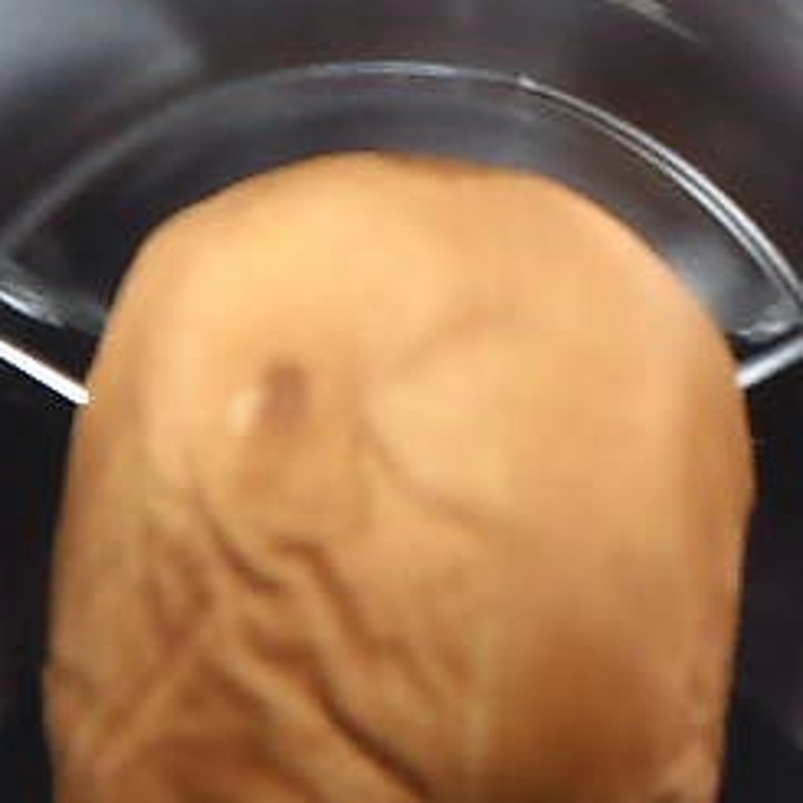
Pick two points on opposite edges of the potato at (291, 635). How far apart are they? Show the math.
True size ≈ 4.3 cm
Opposite edges: (50, 635), (739, 635)
Size in the image = 739 − 50 = 689 px
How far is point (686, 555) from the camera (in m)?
0.089
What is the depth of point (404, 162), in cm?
10.1
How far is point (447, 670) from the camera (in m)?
0.082
